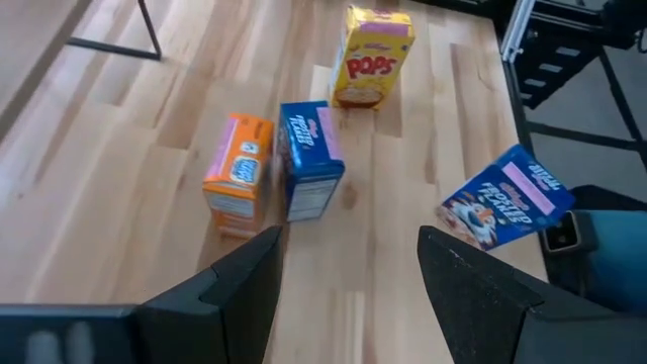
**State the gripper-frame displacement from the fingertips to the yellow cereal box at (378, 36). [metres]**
Right: 0.047 m, then up: 0.086 m, then forward: 0.295 m

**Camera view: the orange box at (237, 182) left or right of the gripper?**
Left

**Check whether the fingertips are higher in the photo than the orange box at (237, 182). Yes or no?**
No

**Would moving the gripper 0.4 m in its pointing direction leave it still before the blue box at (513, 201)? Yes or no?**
No

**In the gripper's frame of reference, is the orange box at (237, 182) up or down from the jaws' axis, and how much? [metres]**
Down: 0.026 m

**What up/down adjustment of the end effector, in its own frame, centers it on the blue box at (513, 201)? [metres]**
Down: 0.066 m

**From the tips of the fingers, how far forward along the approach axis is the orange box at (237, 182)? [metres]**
0.133 m

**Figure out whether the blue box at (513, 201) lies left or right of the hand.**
Right

